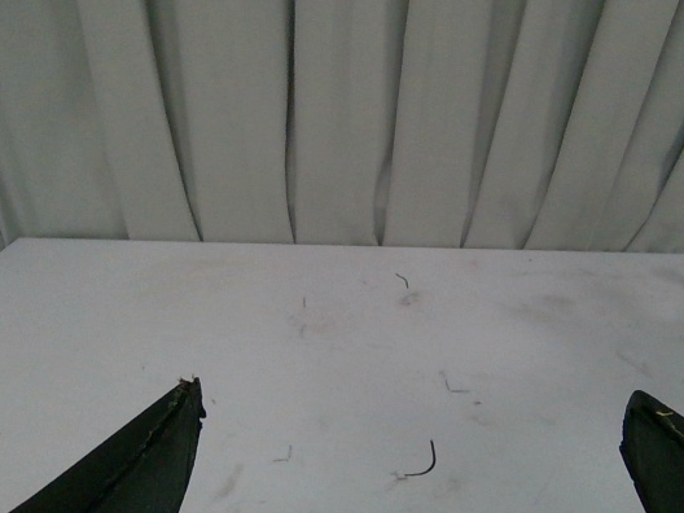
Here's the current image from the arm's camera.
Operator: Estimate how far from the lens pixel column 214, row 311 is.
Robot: Roughly 56.1 centimeters from the viewpoint.
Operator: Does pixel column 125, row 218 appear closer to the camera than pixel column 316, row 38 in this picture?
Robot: Nope.
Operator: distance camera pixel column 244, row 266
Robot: Maybe 64.7 centimeters.
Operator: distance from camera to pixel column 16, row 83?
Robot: 57.3 centimeters or so.
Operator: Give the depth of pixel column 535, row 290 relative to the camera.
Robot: Pixel column 535, row 290 sits about 60.8 centimeters away.
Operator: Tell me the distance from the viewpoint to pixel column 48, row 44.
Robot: That's 55.0 centimeters.
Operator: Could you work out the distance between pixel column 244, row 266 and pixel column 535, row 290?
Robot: approx 35.6 centimeters
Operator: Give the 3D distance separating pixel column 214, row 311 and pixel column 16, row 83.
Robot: The distance is about 32.6 centimeters.
